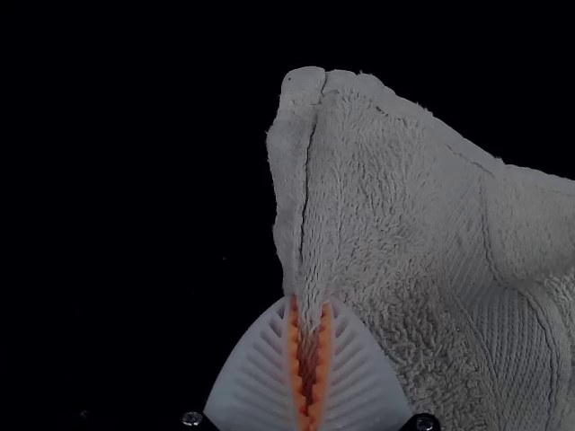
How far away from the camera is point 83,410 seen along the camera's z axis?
174mm
